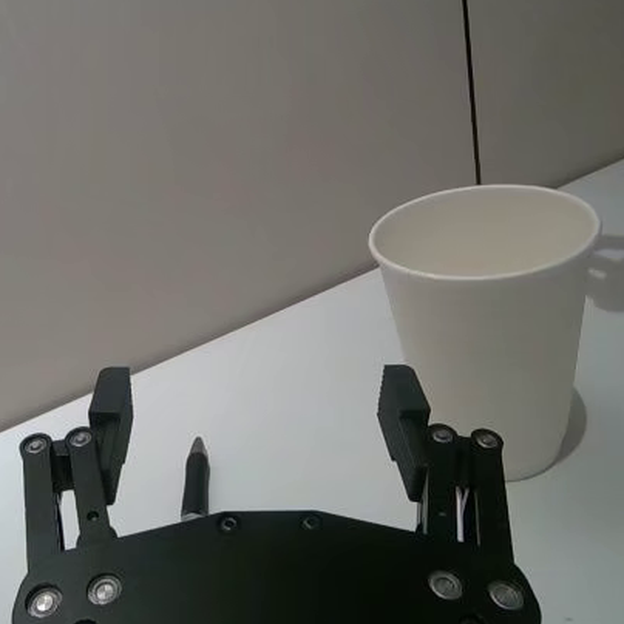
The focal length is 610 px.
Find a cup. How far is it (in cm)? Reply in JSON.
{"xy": [481, 261], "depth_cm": 28.9}
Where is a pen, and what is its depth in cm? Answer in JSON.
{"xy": [196, 465], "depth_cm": 31.2}
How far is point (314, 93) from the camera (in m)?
0.411
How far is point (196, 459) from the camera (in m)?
0.315
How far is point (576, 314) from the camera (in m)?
0.234
